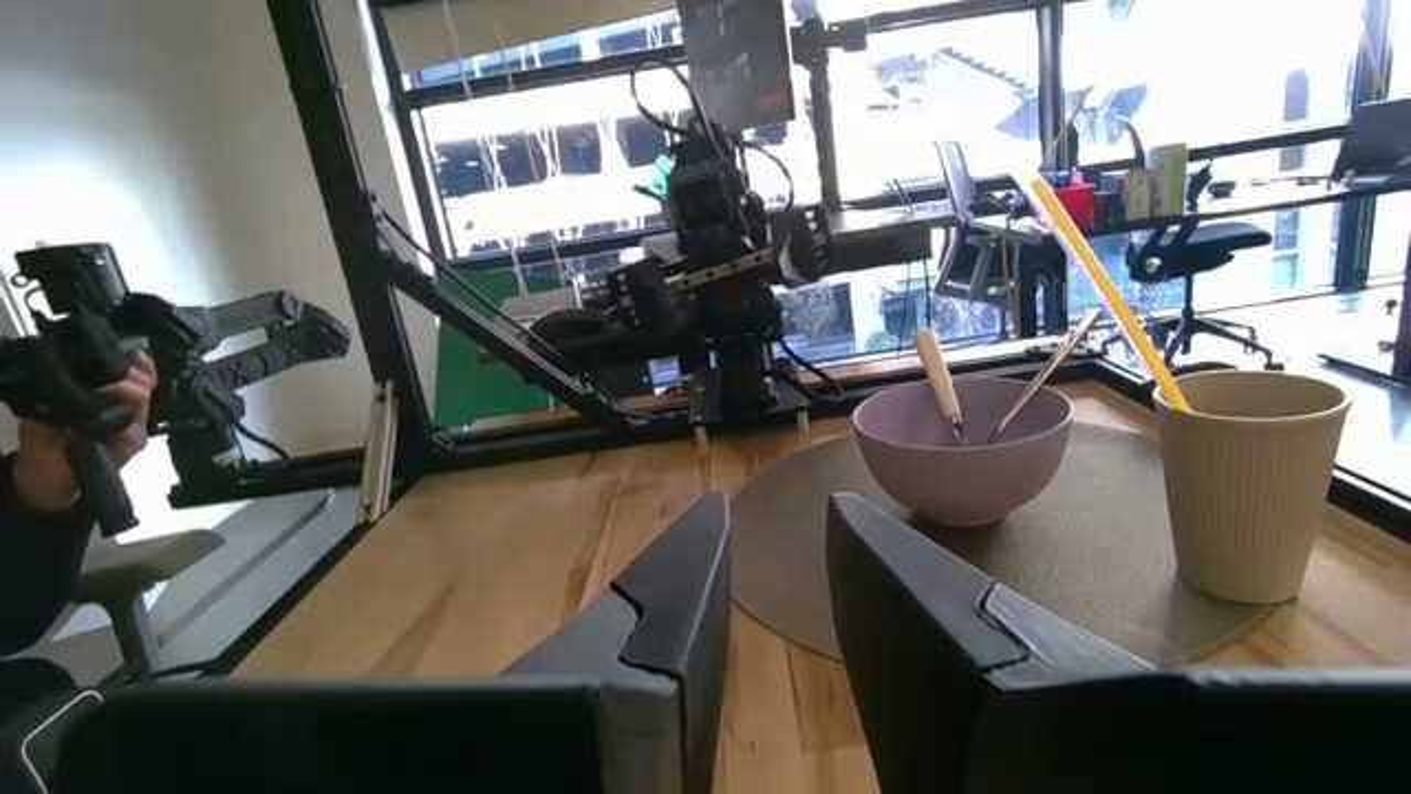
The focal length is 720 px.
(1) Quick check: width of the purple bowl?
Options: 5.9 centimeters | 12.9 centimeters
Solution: 12.9 centimeters
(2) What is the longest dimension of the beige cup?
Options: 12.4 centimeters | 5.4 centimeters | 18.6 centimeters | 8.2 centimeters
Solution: 12.4 centimeters
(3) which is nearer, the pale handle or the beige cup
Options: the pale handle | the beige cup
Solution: the beige cup
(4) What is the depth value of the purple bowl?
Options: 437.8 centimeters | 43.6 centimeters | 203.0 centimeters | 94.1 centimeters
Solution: 43.6 centimeters
